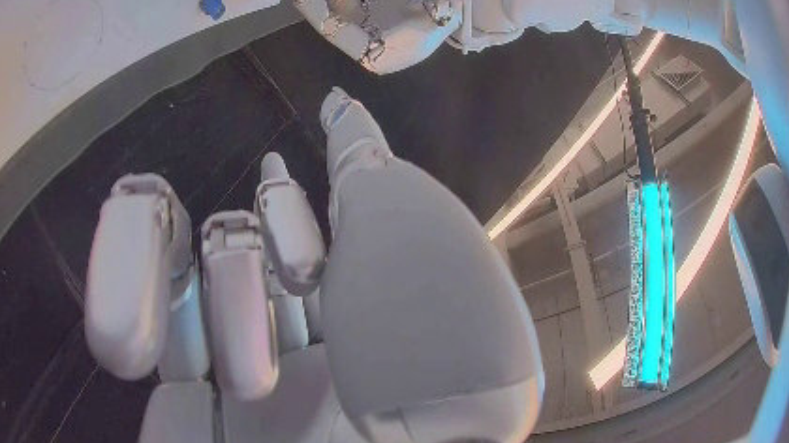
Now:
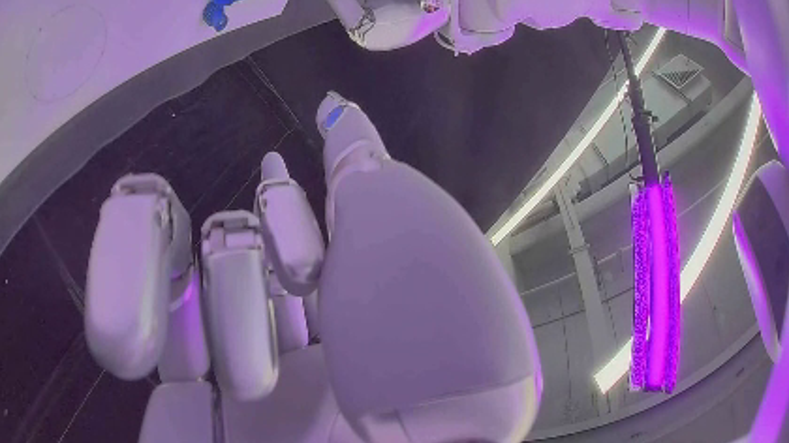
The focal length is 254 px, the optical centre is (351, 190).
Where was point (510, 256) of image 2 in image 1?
[506, 251]
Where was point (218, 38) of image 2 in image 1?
[216, 27]
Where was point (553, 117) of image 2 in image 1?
[551, 113]
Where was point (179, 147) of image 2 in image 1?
[176, 137]
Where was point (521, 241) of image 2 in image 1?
[517, 236]
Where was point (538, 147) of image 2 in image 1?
[535, 143]
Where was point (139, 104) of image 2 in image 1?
[136, 92]
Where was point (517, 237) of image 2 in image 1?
[514, 233]
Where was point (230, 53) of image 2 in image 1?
[227, 42]
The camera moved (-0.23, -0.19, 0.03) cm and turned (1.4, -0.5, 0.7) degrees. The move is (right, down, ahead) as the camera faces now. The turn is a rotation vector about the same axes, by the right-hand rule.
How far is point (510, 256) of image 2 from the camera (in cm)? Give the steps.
In image 1: (506, 251)
Lens distortion: too large to triangulate
Depth ≈ 269.5 cm
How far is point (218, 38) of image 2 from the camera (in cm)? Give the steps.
In image 1: (216, 27)
Lens distortion: too large to triangulate
Depth ≈ 27.3 cm
